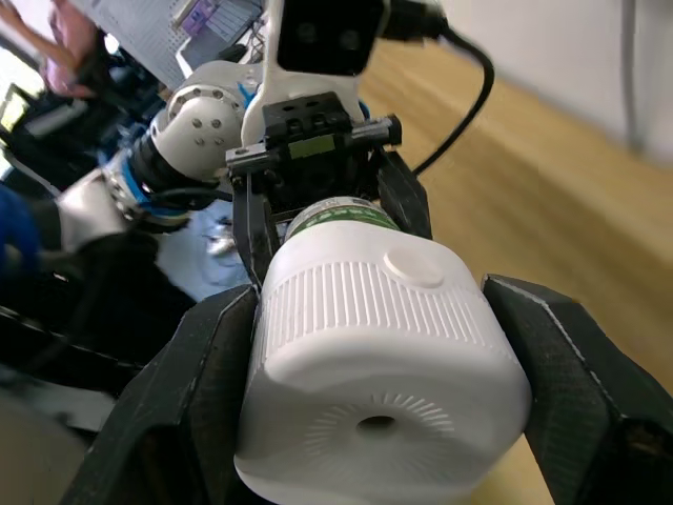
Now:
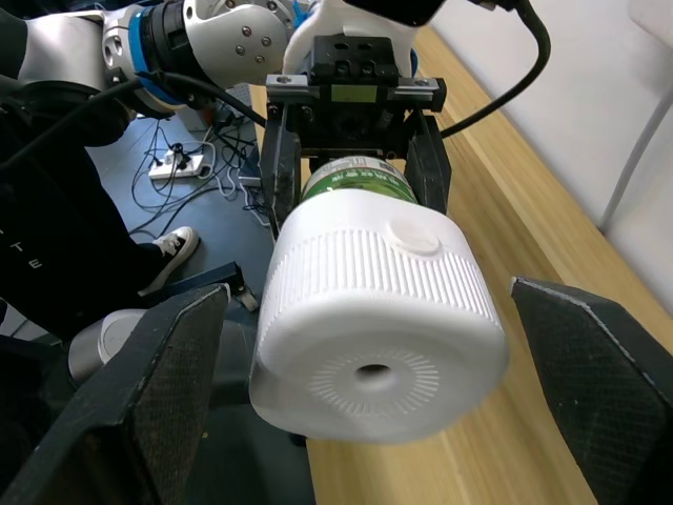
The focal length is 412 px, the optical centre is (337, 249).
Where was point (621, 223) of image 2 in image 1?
[653, 134]
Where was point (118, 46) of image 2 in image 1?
[119, 190]
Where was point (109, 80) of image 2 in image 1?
[125, 219]
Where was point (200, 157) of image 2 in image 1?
hidden
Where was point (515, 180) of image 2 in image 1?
[523, 136]
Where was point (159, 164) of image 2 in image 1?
[213, 241]
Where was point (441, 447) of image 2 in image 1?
hidden
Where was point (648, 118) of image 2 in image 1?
[623, 28]
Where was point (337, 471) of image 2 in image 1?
hidden
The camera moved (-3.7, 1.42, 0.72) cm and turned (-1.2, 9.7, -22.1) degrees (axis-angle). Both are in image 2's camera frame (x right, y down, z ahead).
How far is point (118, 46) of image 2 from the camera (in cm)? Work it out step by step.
In image 1: (119, 190)
Lens distortion: small
With the camera's turn undone = (119, 190) rotated by (1.2, -9.7, 22.1) degrees = (67, 74)
Disparity in x = 67 - 118 = -51 px
Pixels from centre = 67 - 337 = -270 px
Depth = (focal length * move right - pixels from centre * move ahead) / disparity = (412 * (-3.7) - (-270) * 0.72) / (-51) = (-1524.4 - (-194.4)) / (-51) = -1330 / (-51) = 26.1 cm
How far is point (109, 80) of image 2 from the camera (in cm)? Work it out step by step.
In image 1: (125, 219)
Lens distortion: small
With the camera's turn undone = (125, 219) rotated by (1.2, -9.7, 22.1) degrees = (61, 106)
Disparity in x = 61 - 109 = -48 px
Pixels from centre = 61 - 337 = -276 px
Depth = (focal length * move right - pixels from centre * move ahead) / disparity = (412 * (-3.7) - (-276) * 0.72) / (-48) = (-1524.4 - (-198.72)) / (-48) = -1325.68 / (-48) = 27.6 cm
